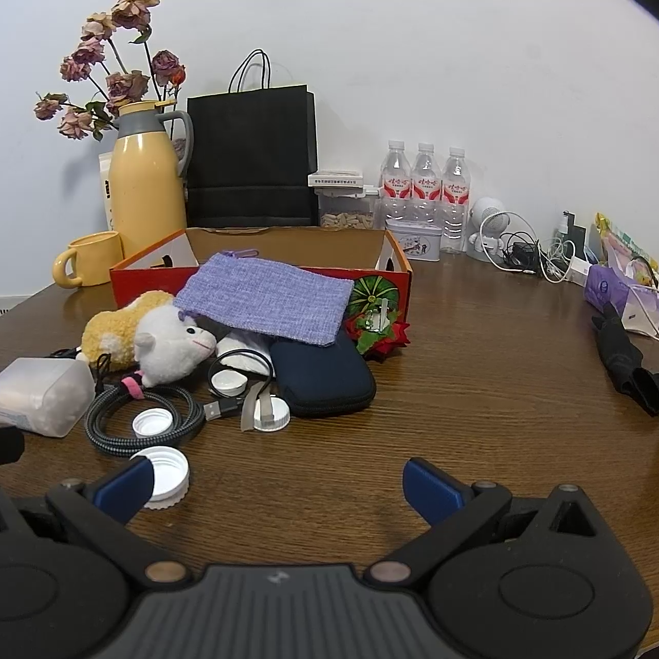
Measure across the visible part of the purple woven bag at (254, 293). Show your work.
Actual size ≈ 14.1 cm
Opposite edges: (188, 279), (343, 314)
Apparent size = √((343 - 188)² + (314 - 279)²) = 159 px
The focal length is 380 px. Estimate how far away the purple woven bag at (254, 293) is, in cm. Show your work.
Depth = focal length × actual size / apparent size = 380 × 14.1 / 159 = 33.7 cm
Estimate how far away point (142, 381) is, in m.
0.30
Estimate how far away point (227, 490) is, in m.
0.22
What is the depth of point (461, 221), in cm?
67.8
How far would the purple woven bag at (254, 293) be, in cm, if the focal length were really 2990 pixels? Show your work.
Depth = focal length × actual size / apparent size = 2990 × 14.1 / 159 = 265.2 cm
